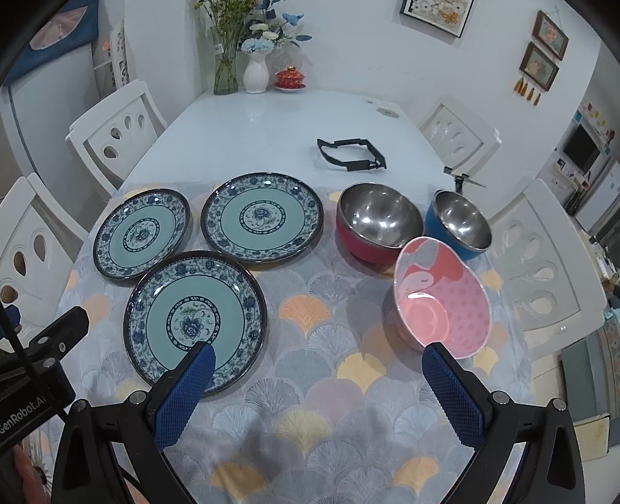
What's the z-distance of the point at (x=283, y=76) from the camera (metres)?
0.699 metres.
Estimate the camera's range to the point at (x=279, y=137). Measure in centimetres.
52.6 centimetres.
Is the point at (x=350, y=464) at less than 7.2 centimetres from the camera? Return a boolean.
False
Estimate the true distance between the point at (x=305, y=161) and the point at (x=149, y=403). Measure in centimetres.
47.8 centimetres.
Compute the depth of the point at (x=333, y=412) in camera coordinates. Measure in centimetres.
20.9 centimetres.
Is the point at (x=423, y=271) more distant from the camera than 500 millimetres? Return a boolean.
False
